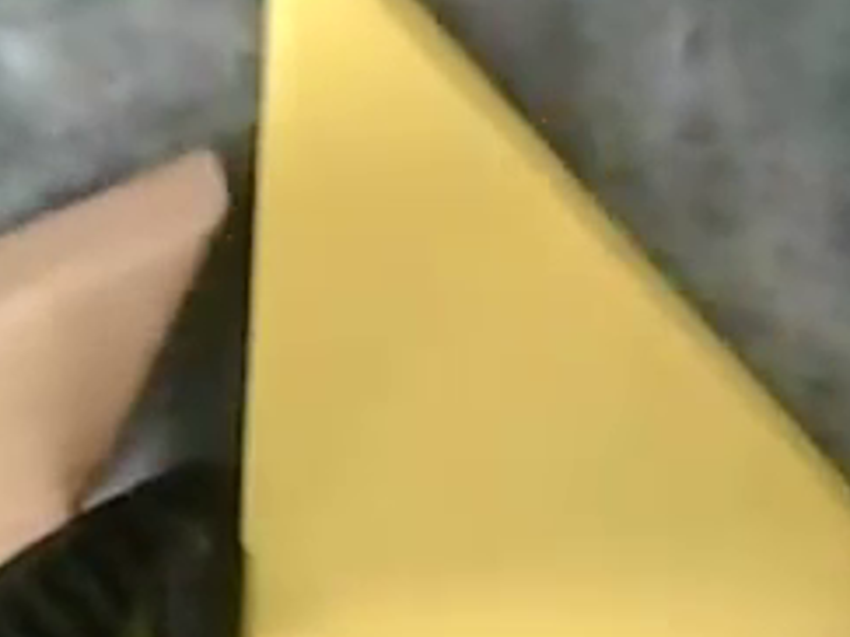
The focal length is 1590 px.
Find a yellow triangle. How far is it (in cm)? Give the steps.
Pixel: (547, 547)
Opposite edges: (245, 448), (836, 476)
Size in the image = √((836 − 245)² + (476 − 448)²) = 592 px
Real size ≈ 3.9 cm
Distance = focal length × real size / size in the image = 1590 × 3.9 / 592 = 10.5 cm
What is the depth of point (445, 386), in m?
0.10
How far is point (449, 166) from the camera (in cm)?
9.3
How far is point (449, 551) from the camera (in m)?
0.11
